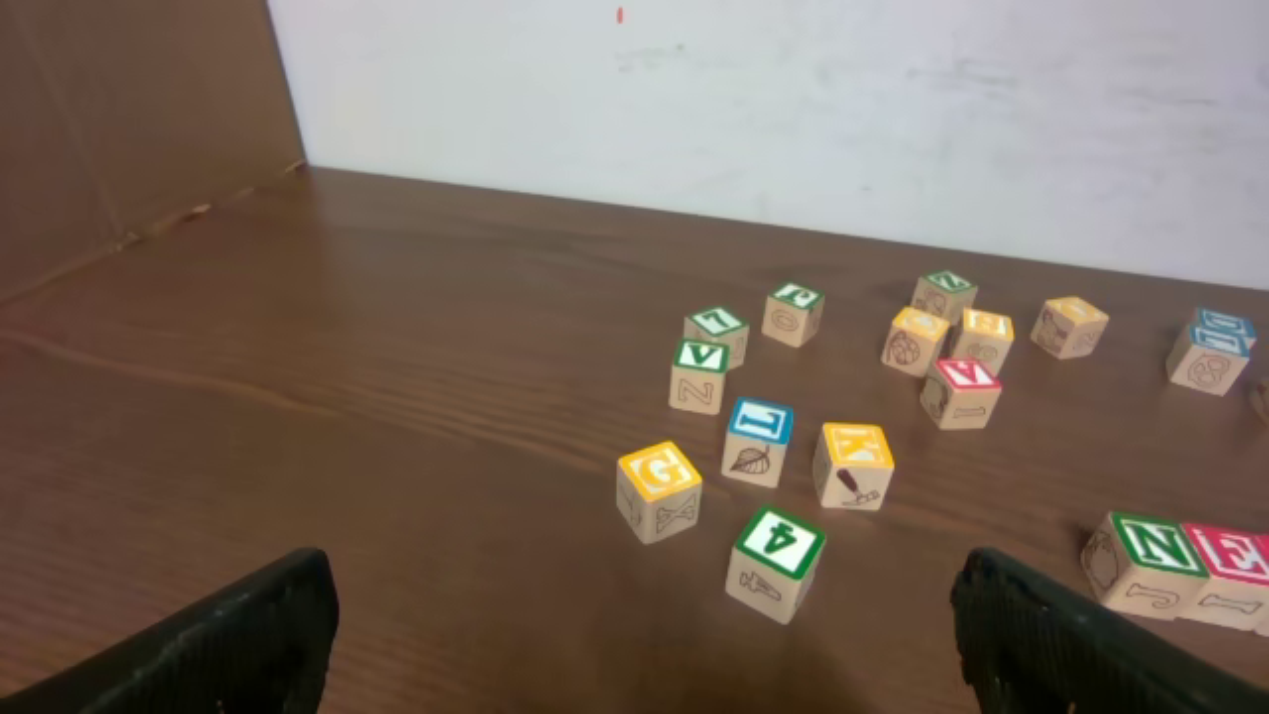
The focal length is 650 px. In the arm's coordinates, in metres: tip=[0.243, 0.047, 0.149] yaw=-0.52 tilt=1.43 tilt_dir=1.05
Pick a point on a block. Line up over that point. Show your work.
Block: pixel (778, 548)
Going straight down, the gripper lands: below the picture
Offset right in the picture ~ 0.063 m
Offset up in the picture ~ 0.113 m
Picture right, in the arm's axes = (cos(yaw), sin(yaw)) = (cos(-0.52), sin(-0.52)) = (0.868, -0.497)
Picture up, in the arm's axes = (-sin(yaw), cos(yaw)) = (0.497, 0.868)
Move = offset right * picture right + offset up * picture up = 0.063 * (0.868, -0.497) + 0.113 * (0.497, 0.868) = (0.111, 0.067) m
Goal = tip + move = (0.243, 0.047) + (0.111, 0.067) = (0.354, 0.114) m
Length of the move = sqrt(0.111**2 + 0.067**2) = 0.130 m
Lined up to begin with (within 0.02 m)? 0.130 >= 0.02, so no
